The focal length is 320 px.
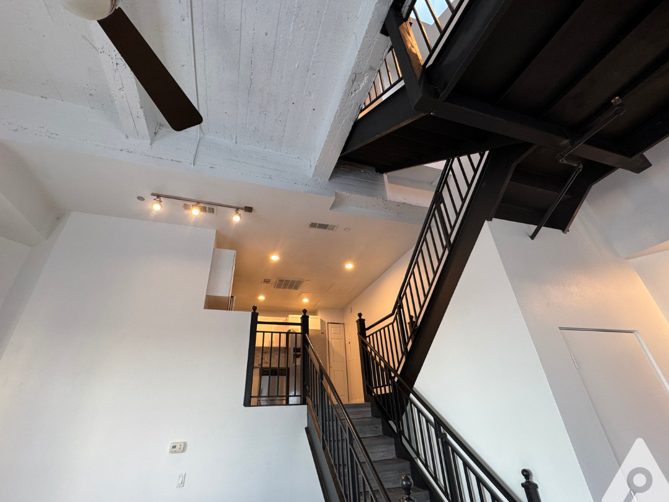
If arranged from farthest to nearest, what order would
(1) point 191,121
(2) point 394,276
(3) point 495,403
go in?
(2) point 394,276
(3) point 495,403
(1) point 191,121

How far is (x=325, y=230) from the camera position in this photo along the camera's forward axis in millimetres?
4866

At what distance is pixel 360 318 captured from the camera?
5161 mm

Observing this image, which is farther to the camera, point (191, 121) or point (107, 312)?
point (107, 312)

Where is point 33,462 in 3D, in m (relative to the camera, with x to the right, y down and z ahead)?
(-2.92, 2.05, 3.03)

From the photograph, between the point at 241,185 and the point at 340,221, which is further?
the point at 340,221

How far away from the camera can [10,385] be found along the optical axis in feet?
10.5

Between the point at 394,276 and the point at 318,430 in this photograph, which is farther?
the point at 394,276

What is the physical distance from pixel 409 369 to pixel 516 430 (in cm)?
147

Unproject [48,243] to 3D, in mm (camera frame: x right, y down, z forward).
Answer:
(-3702, -94, 4056)

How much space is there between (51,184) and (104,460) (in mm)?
3115

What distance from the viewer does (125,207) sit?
4.16 meters

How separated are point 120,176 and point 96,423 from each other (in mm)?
2694

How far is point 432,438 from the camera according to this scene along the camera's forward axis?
3227 millimetres

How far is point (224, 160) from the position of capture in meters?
3.73

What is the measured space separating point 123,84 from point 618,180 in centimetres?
487

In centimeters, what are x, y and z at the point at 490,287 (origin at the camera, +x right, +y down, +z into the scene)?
(138, 32, 282)

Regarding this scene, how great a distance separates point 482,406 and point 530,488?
629 mm

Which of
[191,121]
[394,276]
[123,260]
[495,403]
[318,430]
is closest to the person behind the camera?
[191,121]

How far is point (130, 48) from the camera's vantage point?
5.14ft

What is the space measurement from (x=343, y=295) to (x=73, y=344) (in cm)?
526

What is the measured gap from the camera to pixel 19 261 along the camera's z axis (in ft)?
13.5

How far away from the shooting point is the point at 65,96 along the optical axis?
330cm
